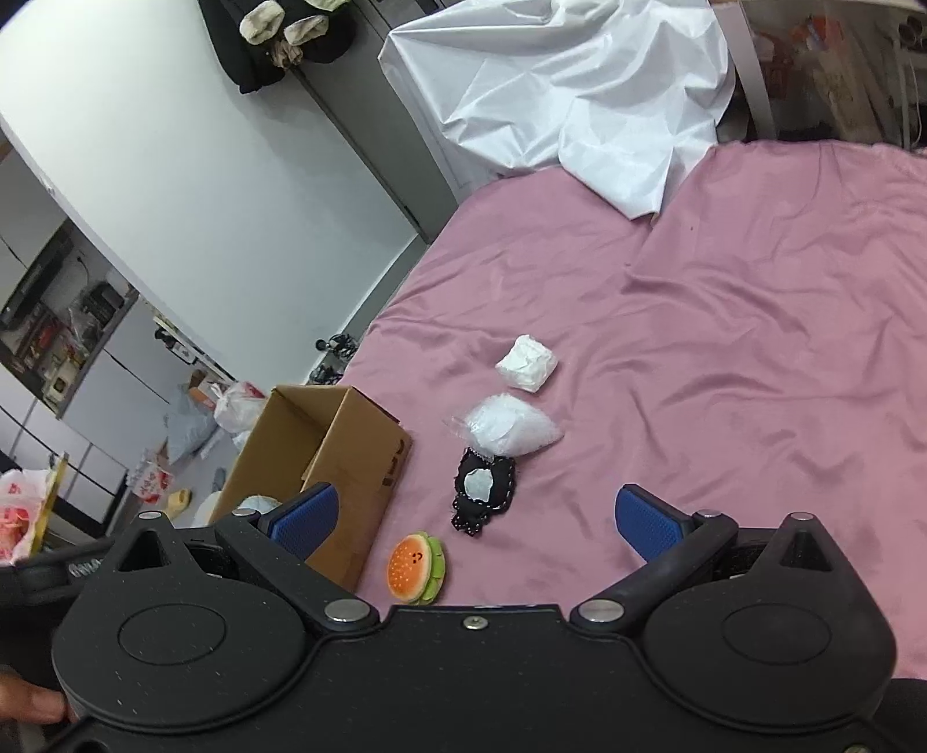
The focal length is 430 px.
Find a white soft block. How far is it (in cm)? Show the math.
Position in the image: (529, 362)
Opposite edges: (511, 385), (542, 345)
Span in pixels = √((542 - 511)² + (385 - 345)²) = 51 px
Physical span ≈ 4.4 cm
Depth = focal length × physical span / span in pixels = 430 × 4.4 / 51 = 37.1 cm
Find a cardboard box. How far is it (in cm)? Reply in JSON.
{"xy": [310, 435], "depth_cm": 49.1}
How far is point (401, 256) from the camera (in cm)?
172.8
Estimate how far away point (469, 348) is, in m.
0.447
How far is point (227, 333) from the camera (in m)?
1.263
